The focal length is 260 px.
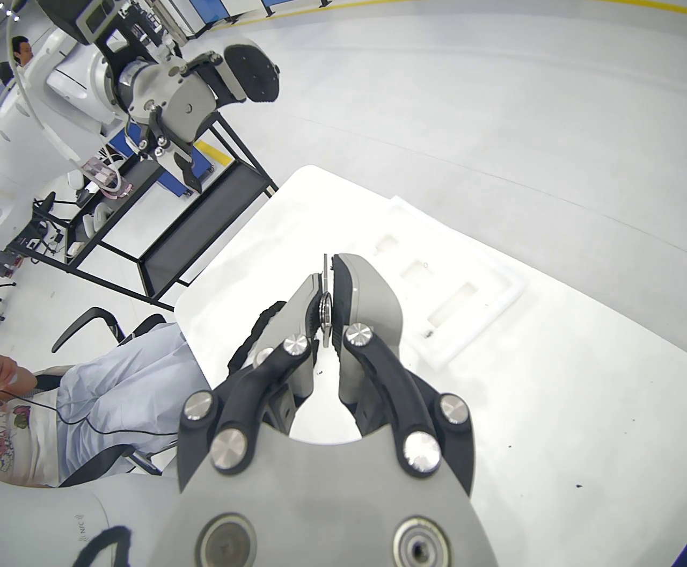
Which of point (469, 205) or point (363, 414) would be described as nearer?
point (363, 414)

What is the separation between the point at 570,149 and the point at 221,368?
167.2 centimetres

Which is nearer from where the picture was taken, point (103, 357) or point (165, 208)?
point (103, 357)

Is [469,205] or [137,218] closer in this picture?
[469,205]

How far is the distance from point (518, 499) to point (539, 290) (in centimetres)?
30.9

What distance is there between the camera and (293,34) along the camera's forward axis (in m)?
2.933

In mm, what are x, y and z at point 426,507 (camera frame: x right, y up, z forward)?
(19, -50, 50)

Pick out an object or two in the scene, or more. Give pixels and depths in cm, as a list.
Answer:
- black rack (177,226): 131.9 cm
- seated person (81,386): 73.8 cm
- small silver key (324,301): 11.5 cm

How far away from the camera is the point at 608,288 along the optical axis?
0.847 m

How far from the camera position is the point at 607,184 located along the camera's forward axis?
994mm

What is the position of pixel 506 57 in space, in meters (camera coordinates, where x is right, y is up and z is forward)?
(1.091, 1.362, 1.514)

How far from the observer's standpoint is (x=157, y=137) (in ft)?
0.748

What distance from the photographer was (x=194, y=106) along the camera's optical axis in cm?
24.6

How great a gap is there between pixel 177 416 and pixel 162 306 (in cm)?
62.8

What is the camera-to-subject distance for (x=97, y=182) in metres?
0.916

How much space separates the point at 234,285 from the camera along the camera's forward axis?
26.62 inches

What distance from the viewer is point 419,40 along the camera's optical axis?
193.1cm

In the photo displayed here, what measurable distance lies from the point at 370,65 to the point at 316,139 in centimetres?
86.3
